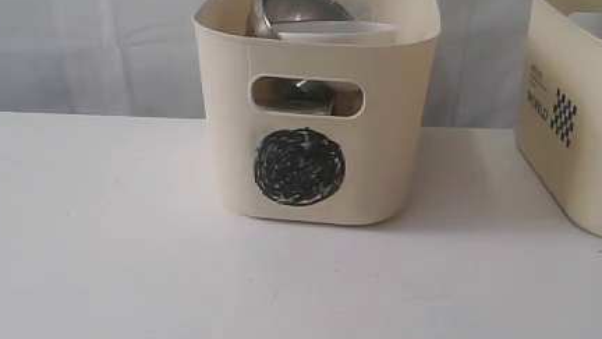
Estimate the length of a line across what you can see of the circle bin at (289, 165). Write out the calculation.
Actual size: about 18.5 cm
Edge pixels: (203, 89), (424, 103)
Size in the image = sqrt((424 - 203)^2 + (103 - 89)^2) = 221 px
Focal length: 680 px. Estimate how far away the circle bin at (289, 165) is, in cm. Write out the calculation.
Distance = focal length * actual size / size in the image = 680 * 18.5 / 221 = 56.9 cm
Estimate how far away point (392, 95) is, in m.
0.551
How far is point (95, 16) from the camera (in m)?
0.858
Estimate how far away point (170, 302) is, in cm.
49.3
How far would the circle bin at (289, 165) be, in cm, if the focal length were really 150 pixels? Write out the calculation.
Distance = focal length * actual size / size in the image = 150 * 18.5 / 221 = 12.6 cm
